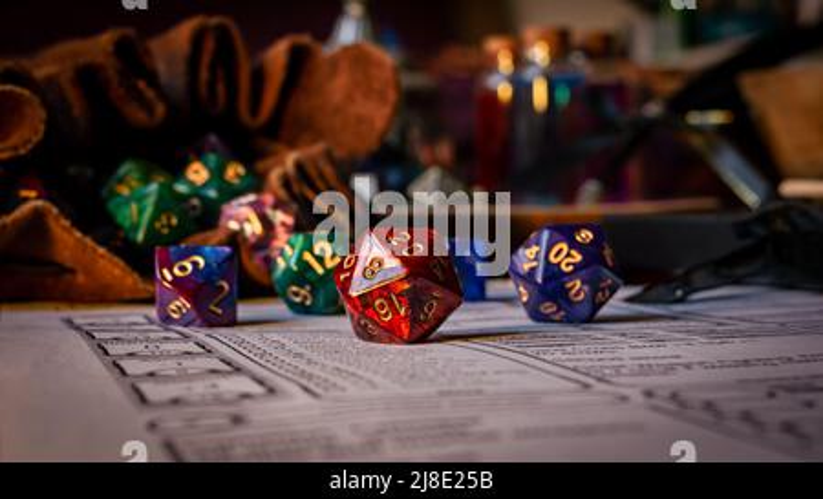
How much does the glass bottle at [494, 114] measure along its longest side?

0.05m

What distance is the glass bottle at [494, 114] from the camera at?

0.56m

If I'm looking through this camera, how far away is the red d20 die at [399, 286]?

0.31m

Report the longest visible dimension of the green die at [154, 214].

0.02m

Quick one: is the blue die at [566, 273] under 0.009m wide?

Nope

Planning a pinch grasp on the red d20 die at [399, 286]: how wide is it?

0.02m

